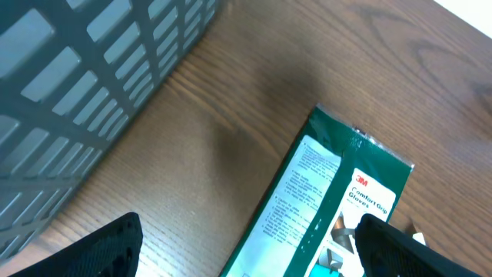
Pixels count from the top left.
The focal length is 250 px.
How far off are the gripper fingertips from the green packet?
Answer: About 0.211 m
